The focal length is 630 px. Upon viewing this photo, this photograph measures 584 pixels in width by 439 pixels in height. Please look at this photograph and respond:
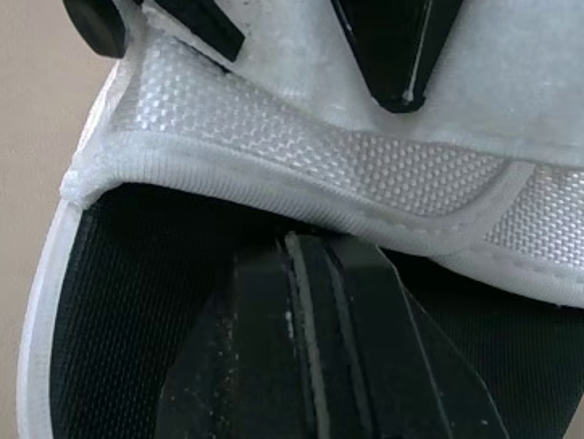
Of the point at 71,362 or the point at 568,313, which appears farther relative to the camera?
the point at 568,313

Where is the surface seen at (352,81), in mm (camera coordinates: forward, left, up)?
(89, -8, 20)

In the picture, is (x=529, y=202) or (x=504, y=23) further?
(x=529, y=202)

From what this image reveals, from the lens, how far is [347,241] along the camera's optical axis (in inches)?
3.32

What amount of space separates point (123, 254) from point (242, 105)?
0.030 m

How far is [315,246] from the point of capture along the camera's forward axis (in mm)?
80

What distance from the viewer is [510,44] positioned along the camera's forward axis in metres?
0.072

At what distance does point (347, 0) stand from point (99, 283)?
0.057 metres

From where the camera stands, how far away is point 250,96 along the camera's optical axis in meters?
0.092

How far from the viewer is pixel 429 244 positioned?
0.109 metres

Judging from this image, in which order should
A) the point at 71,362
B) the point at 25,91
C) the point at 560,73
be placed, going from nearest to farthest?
the point at 560,73
the point at 71,362
the point at 25,91

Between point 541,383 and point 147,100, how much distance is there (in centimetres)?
9.7

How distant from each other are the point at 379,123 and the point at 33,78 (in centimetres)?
7.6

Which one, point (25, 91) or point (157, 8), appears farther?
point (25, 91)

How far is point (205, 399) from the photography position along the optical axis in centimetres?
6.4

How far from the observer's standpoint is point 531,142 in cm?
7.2

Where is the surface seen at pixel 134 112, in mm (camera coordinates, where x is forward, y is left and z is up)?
(91, 23, 16)

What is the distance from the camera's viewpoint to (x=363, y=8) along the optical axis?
79 mm

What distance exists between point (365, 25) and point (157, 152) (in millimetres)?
34

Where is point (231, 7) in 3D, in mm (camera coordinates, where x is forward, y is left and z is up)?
(90, 9, 31)

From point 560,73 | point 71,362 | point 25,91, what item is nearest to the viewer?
point 560,73

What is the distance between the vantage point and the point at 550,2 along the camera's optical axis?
0.225ft
